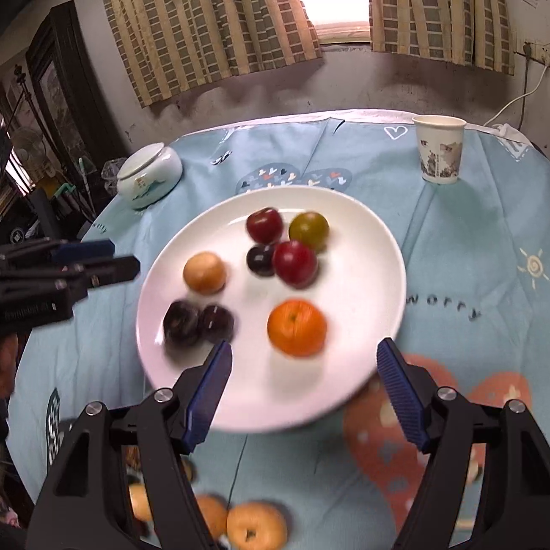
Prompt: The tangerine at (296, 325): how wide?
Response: roughly 1.7 in

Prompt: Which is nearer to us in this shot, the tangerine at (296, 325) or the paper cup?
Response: the tangerine

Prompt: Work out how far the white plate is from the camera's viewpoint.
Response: roughly 7.3 in

